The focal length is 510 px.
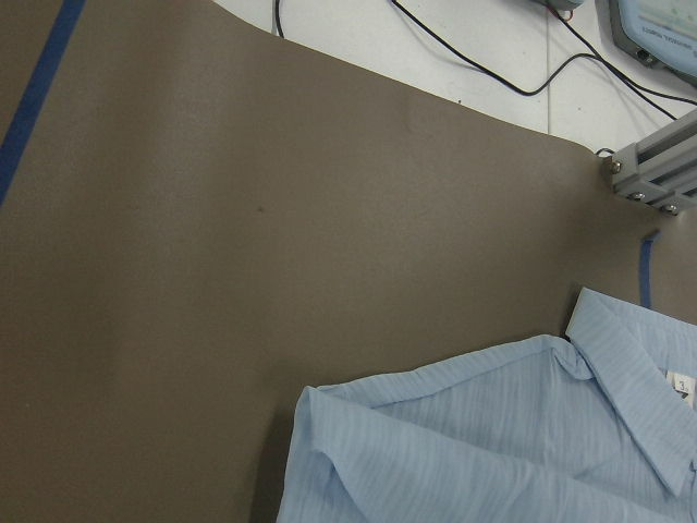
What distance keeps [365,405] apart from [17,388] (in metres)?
0.157

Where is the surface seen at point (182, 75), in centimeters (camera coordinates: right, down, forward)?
(-9.2, -10.5, 28.1)

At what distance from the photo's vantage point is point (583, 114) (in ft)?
1.834

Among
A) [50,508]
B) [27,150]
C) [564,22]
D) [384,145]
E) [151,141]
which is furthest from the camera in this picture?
[564,22]

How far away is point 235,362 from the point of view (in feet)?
0.810

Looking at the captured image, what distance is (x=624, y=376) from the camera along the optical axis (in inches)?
12.73

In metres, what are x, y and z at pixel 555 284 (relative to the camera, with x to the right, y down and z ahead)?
(0.136, 0.013, 0.334)

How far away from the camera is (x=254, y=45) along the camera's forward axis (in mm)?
304

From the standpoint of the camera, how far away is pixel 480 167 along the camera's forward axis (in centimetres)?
33.9

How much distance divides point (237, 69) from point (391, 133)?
0.328 feet

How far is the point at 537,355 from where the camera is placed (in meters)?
0.309

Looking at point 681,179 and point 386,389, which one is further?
point 681,179

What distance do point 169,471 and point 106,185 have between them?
0.454 ft

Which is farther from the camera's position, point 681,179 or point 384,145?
point 681,179

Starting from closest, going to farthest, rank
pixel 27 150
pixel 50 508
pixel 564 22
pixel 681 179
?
pixel 50 508, pixel 27 150, pixel 681 179, pixel 564 22

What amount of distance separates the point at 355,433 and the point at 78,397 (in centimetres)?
12.5

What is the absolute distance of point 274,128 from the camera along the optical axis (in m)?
0.293

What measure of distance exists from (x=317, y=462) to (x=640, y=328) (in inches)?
9.56

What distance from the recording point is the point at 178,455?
0.226m

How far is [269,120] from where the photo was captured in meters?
0.293

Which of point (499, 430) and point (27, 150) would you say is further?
point (499, 430)

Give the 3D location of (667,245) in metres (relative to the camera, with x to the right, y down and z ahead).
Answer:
(0.240, -0.014, 0.382)

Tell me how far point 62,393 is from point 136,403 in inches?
1.19
